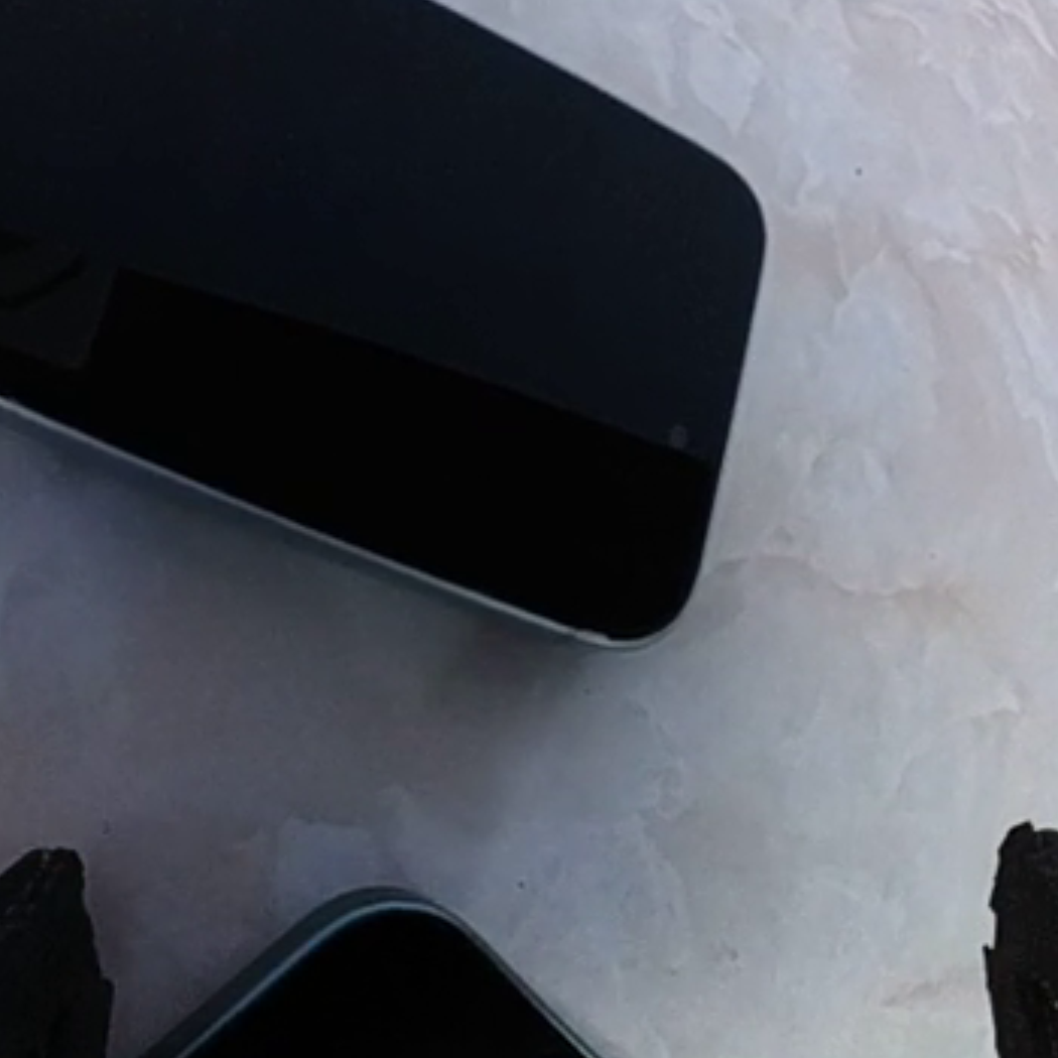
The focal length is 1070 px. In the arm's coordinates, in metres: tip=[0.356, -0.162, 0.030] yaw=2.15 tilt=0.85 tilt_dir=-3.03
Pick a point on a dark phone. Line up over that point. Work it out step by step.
Dark phone: pixel (376, 1005)
Going straight down, the gripper lands at: (443, 874)
Offset right in the image: about -0.010 m
Offset up in the image: about -0.015 m
Image right, in the arm's axes = (cos(yaw), sin(yaw)) = (cos(2.15), sin(2.15)) = (-0.547, 0.837)
Image up, in the arm's axes = (-sin(yaw), cos(yaw)) = (-0.837, -0.547)
Move = offset right * image right + offset up * image up = -0.010 * (-0.547, 0.837) + (-0.015) * (-0.837, -0.547) = (0.018, 0.000) m
Goal = tip + move = (0.356, -0.162) + (0.018, 0.000) = (0.374, -0.162) m
Length of the move = sqrt(0.018^2 + 0.000^2) = 0.018 m
Lined up before moving (within 0.02 m)? 0.018 < 0.02, so yes
